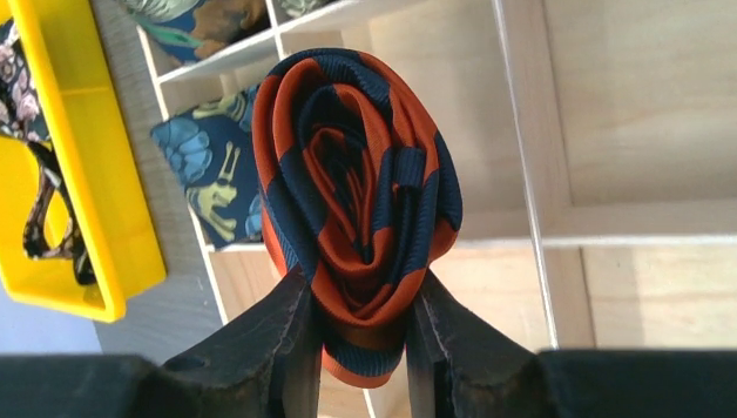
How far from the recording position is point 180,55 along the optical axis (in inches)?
10.62

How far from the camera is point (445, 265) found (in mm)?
276

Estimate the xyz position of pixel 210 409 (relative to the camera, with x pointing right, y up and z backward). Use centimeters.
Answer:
(-1.5, -1.9, -4.7)

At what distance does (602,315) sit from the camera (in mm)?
230

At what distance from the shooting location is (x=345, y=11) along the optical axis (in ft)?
0.723

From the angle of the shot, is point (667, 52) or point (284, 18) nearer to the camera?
point (667, 52)

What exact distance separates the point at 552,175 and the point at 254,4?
0.162m

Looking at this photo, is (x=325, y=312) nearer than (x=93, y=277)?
Yes

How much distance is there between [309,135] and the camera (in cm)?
12.9

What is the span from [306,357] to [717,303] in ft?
0.607

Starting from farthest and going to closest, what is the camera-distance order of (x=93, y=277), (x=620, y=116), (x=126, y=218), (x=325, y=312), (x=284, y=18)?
1. (x=93, y=277)
2. (x=126, y=218)
3. (x=284, y=18)
4. (x=620, y=116)
5. (x=325, y=312)

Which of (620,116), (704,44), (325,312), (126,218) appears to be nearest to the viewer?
(325,312)

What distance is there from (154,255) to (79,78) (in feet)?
0.512

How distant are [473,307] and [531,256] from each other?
4.7 cm

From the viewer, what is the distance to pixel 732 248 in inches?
7.56

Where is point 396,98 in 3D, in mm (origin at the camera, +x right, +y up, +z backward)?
(7, 27, -124)

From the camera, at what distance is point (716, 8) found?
175 millimetres

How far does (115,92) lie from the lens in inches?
16.67

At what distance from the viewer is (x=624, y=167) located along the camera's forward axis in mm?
207

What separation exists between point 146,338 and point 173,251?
13.7 cm

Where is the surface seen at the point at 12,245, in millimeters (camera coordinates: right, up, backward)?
(-387, -40, -552)

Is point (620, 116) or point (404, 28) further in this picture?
point (404, 28)

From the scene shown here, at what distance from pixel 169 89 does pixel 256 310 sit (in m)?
0.249
